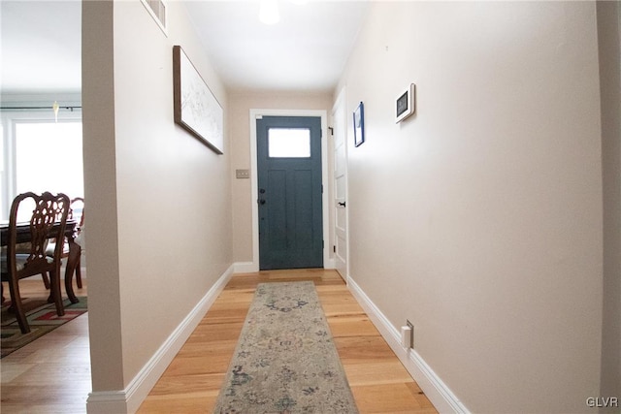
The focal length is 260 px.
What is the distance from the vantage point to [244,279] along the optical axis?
317 centimetres

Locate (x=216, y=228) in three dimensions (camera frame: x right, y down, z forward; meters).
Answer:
(-0.94, 0.21, 2.64)

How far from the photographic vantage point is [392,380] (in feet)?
4.28

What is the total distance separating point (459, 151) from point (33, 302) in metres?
3.68

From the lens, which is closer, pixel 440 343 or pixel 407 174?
pixel 440 343

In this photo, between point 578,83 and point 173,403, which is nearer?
point 578,83

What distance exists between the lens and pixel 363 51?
2107mm

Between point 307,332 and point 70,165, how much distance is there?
13.6 ft

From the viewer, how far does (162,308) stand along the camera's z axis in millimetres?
1429

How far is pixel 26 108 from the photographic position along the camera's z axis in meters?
3.59

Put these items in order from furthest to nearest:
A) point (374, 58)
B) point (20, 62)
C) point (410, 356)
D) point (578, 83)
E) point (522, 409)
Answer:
1. point (20, 62)
2. point (374, 58)
3. point (410, 356)
4. point (522, 409)
5. point (578, 83)

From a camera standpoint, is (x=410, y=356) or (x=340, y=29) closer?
(x=410, y=356)

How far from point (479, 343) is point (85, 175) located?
1.56 m

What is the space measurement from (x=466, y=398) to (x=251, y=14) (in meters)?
2.62

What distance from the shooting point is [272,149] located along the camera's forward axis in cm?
353

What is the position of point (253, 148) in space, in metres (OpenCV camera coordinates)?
(-0.75, -0.77, 3.46)

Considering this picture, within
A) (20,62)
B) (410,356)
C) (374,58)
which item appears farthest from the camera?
(20,62)

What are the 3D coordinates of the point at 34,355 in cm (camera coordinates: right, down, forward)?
(-167, 90, 158)

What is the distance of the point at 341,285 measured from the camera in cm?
287

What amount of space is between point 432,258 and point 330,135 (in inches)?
106

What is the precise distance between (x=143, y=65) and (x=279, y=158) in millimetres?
2293

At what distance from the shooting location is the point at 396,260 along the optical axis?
151 centimetres

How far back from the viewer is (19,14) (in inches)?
83.8
